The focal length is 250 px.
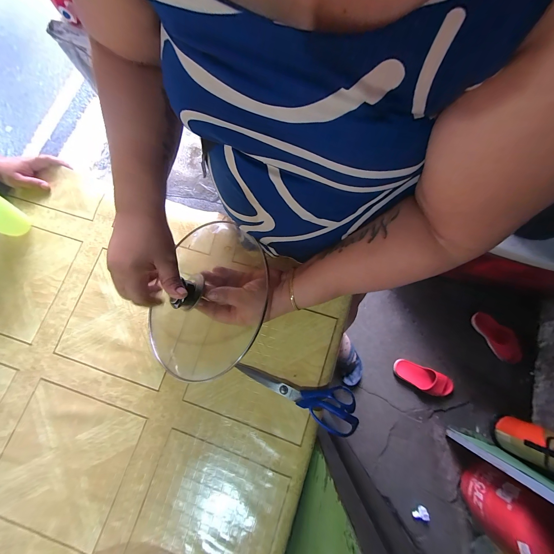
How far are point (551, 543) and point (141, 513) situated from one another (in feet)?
3.127

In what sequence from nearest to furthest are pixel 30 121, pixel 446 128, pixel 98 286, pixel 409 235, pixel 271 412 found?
pixel 446 128, pixel 409 235, pixel 271 412, pixel 98 286, pixel 30 121

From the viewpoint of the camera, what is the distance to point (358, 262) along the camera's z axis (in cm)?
30.0

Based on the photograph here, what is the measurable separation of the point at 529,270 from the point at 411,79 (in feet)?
4.422

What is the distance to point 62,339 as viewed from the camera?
18.22 inches

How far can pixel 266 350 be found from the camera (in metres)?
0.427

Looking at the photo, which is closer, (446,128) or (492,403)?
(446,128)

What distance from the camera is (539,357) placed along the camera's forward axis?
101.6 centimetres

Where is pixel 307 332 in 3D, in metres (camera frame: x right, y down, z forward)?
(0.052, 0.095, 0.425)

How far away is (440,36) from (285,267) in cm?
33.9

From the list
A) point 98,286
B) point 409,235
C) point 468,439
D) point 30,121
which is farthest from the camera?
point 30,121

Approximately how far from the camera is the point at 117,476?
415mm

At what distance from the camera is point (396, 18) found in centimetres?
12.2

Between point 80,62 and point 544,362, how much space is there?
2.182 metres

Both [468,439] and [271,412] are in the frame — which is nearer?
[271,412]

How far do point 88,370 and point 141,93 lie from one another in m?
0.452

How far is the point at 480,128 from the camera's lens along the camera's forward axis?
6.16 inches

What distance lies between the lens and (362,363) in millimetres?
1057

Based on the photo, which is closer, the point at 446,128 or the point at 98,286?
the point at 446,128

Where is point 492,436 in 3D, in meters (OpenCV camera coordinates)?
(0.816, 0.605, 0.944)

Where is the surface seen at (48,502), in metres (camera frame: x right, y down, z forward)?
(-0.370, 0.366, 0.404)

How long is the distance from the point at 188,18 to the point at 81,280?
0.479m

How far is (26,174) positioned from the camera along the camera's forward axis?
0.504 meters
